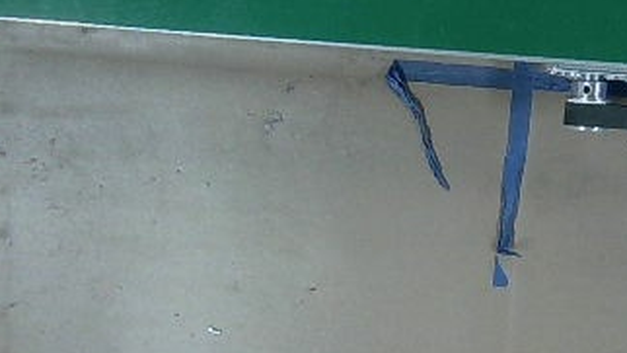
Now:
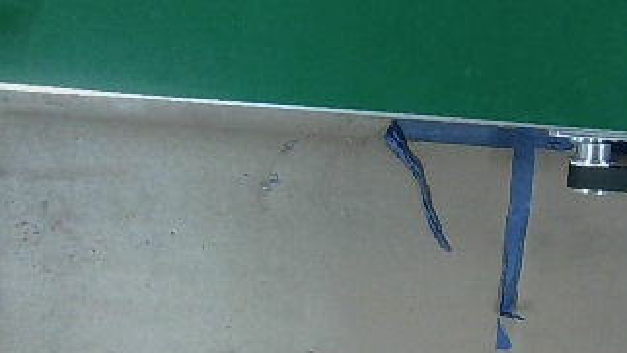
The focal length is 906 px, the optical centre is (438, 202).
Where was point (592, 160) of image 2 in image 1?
[589, 98]
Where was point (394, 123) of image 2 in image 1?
[395, 63]
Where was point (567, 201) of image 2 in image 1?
[564, 140]
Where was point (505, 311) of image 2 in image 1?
[502, 248]
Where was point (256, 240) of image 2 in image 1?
[259, 178]
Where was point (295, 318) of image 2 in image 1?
[297, 255]
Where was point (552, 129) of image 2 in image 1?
[549, 63]
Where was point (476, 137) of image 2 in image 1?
[475, 78]
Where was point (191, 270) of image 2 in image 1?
[196, 206]
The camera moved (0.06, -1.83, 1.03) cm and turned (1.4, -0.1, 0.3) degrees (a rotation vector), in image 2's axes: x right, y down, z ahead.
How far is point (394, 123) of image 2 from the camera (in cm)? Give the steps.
Same point in image 1: (395, 63)
Lens distortion: small
Without the rotation = (395, 63) rotated by (-1.4, 0.1, -0.3) degrees = (396, 86)
Parallax in y = 86 - 123 = -37 px
Pixels from centre = 86 - 202 = -116 px
Depth = (focal length * move down - pixels from centre * move ahead) / parallax = (906 * (-1.83) - (-116) * 1.03) / (-37) = (-1657.98 - (-119.48)) / (-37) = -1538.5 / (-37) = 41.6 cm
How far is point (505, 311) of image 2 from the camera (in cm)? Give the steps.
Same point in image 1: (502, 248)
Lens distortion: small
Without the rotation = (502, 248) rotated by (-1.4, 0.1, -0.3) degrees = (504, 270)
Parallax in y = 270 - 311 = -41 px
Pixels from centre = 270 - 202 = 68 px
Depth = (focal length * move down - pixels from centre * move ahead) / parallax = (906 * (-1.83) - 68 * 1.03) / (-41) = (-1657.98 - 70.04) / (-41) = -1728.02 / (-41) = 42.1 cm
